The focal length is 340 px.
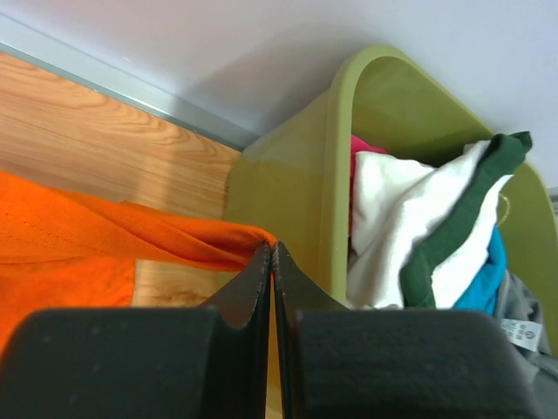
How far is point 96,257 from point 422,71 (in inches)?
10.40

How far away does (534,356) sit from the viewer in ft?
1.028

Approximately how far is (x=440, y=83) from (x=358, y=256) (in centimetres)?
15.4

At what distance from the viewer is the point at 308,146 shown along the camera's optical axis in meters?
0.203

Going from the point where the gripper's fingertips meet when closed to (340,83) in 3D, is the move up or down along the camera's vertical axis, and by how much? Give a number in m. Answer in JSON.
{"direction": "up", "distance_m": 0.089}

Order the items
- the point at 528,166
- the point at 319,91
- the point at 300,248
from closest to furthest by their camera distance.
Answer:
the point at 300,248 → the point at 319,91 → the point at 528,166

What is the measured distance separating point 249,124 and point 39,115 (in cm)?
18.6

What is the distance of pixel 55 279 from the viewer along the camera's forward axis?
214mm

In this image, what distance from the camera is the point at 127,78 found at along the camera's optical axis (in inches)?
11.28

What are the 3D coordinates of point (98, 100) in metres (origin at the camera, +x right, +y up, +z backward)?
(-0.138, 0.084, -0.263)

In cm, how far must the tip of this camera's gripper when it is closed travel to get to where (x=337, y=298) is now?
3.6

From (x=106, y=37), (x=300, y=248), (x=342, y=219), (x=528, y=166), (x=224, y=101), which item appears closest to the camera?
(x=342, y=219)

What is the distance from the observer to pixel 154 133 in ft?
0.941

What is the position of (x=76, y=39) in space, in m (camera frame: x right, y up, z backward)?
(-0.153, 0.129, -0.256)

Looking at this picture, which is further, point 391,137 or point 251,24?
point 391,137

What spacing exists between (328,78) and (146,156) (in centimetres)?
16.4

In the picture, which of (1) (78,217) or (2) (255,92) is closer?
(1) (78,217)

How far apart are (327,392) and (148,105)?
12.13 inches

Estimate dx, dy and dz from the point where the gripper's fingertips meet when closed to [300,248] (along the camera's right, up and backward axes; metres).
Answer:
(0.015, -0.001, -0.034)

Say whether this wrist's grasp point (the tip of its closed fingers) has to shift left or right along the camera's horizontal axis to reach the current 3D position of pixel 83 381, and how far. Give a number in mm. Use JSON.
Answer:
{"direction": "left", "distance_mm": 16}

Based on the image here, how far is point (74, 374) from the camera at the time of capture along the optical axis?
30 mm

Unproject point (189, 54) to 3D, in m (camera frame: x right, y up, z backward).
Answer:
(-0.068, 0.122, -0.266)

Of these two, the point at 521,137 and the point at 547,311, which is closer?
the point at 521,137

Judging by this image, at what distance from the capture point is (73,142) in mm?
247

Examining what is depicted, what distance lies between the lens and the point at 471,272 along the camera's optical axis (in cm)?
29.0

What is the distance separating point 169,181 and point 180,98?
0.085 meters

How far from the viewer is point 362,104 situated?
274 mm
